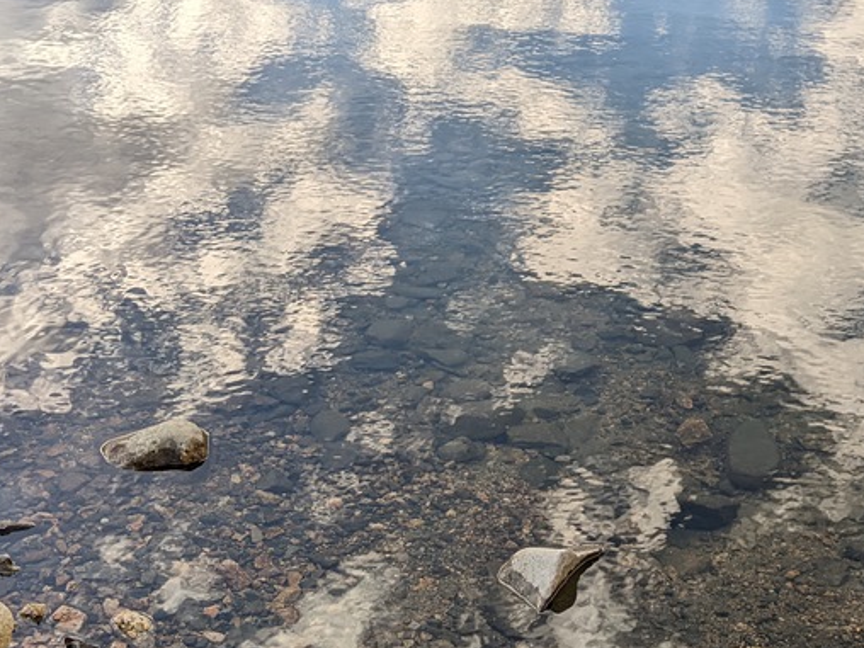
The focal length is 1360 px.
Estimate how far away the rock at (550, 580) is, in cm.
243.6
